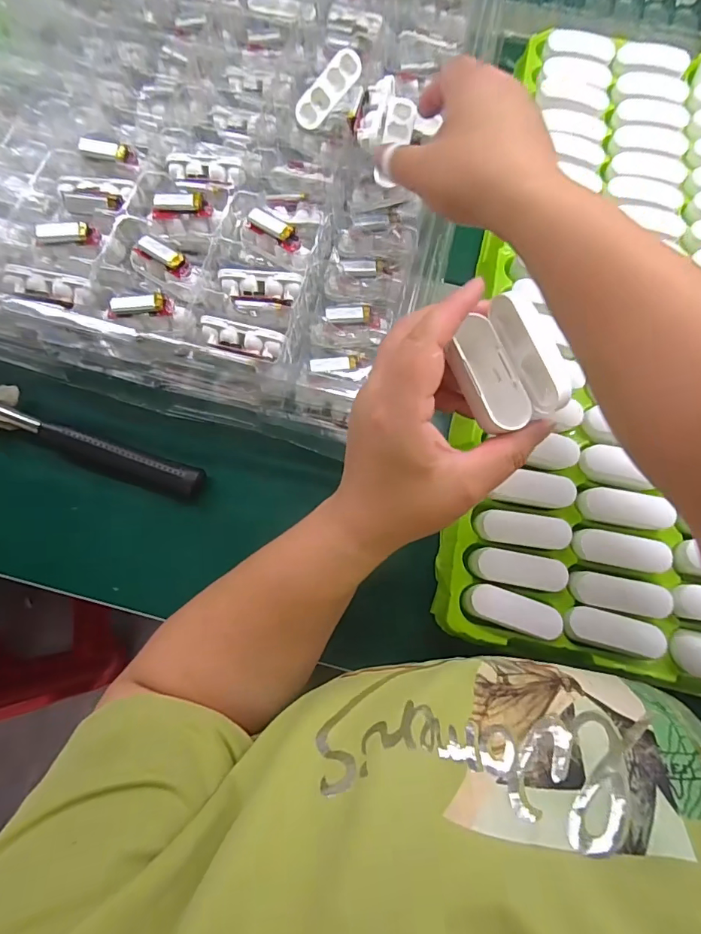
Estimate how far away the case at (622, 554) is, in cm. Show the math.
Endpoints: (572, 542), (672, 560)
Actual size ≈ 7.5 cm
Size in pixels = sqrt((672 - 572)^2 + (560 - 542)^2) = 102 px
Focal length ≈ 460 px
Depth = focal length * actual size / size in pixels = 460 * 7.5 / 102 = 33.8 cm
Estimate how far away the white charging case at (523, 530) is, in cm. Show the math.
Endpoints: (473, 522), (572, 537)
Actual size ≈ 7.4 cm
Size in pixels = sqrt((572 - 473)^2 + (537 - 522)^2) = 100 px
Depth = focal length * actual size / size in pixels = 460 * 7.4 / 100 = 34.0 cm
